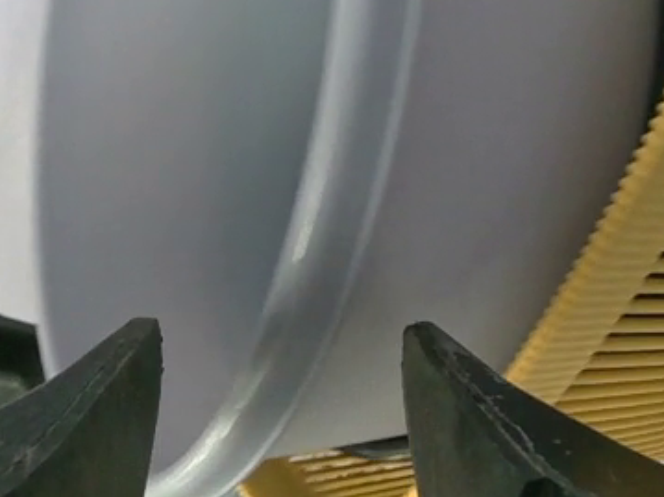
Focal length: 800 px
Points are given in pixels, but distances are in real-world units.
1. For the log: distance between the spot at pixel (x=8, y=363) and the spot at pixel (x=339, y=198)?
Roughly 24.7 cm
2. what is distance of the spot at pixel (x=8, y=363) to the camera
Roughly 33.7 cm
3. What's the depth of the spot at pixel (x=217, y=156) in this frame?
Roughly 32.3 cm
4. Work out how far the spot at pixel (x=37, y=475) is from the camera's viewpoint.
Roughly 7.7 cm
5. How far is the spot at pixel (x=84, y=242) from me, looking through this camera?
Roughly 30.8 cm
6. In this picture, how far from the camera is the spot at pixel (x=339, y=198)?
Roughly 14.2 cm
